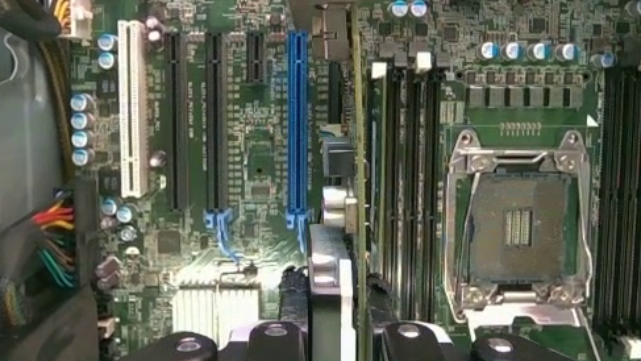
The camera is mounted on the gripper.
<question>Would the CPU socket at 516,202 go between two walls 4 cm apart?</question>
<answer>no</answer>
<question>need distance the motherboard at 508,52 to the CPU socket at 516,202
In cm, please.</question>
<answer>approximately 7.8 cm</answer>
